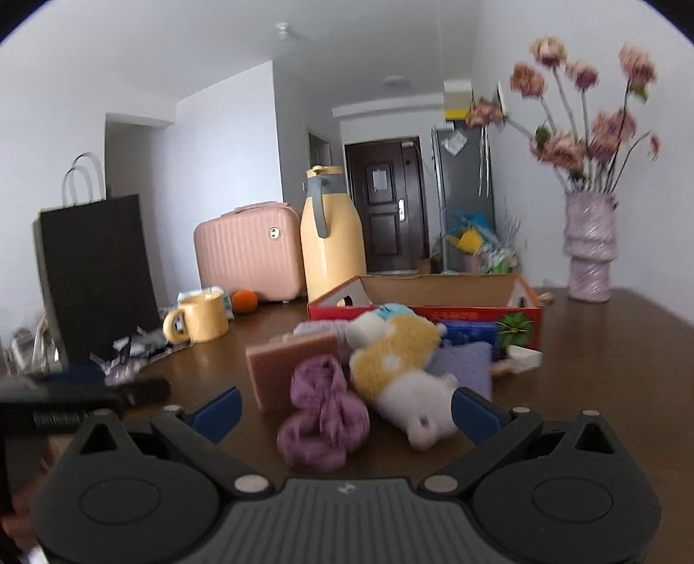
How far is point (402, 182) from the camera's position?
14.893 ft

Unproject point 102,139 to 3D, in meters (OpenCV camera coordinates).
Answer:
(-2.300, -1.632, 2.015)

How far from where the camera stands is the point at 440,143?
2.751 m

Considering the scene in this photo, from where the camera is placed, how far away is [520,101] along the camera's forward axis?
4.458ft

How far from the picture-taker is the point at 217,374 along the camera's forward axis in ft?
1.417

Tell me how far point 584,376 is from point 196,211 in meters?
3.628

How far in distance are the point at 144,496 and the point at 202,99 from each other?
154.34 inches

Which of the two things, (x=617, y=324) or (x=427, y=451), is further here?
(x=617, y=324)

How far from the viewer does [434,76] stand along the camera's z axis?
118.39 inches

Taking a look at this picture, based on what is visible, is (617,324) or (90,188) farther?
(90,188)

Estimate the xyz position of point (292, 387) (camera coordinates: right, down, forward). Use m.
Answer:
(-0.053, 0.070, 0.300)

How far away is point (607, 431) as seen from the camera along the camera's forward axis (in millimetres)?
62

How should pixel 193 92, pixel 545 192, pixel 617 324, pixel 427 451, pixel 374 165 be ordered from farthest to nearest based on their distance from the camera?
pixel 374 165 > pixel 193 92 > pixel 545 192 > pixel 617 324 > pixel 427 451

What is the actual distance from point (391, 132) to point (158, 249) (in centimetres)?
367.7

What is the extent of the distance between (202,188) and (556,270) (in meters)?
3.287

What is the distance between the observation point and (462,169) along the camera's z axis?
109.41 inches

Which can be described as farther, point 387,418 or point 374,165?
point 374,165

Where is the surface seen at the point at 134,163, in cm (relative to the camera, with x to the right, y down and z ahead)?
(-278.5, -194.7, 317.7)

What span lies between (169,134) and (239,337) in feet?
12.248

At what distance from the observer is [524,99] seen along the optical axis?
1.282m

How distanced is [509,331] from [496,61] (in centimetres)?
231.9

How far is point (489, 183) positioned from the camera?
273.7cm

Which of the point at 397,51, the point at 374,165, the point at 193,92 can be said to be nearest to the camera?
the point at 397,51
